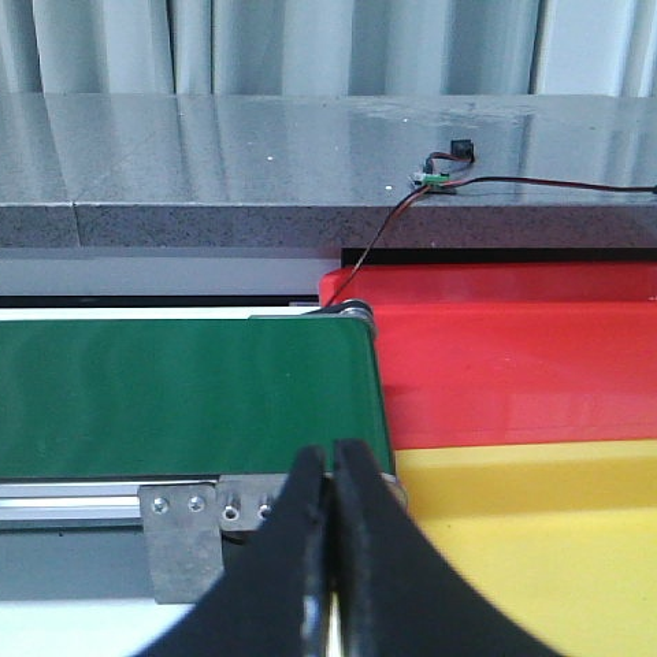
distance left right from fingers to the red tray at column 498, row 355? Answer: 12.7 cm to the right.
Please report the distance between the lens and the red tray at column 498, row 355. Answer: Roughly 51.9 cm.
What's the left/right, up/down, in/out move that gets the jaws onto the yellow tray at column 626, row 546? Answer: 14.7 cm to the right; 15.9 cm down; 18.2 cm forward.
If the end effector travels 40 cm straight along where it's pointed, does it stop short of the green conveyor belt? Write 1 for yes and 0 for no. Answer: 0
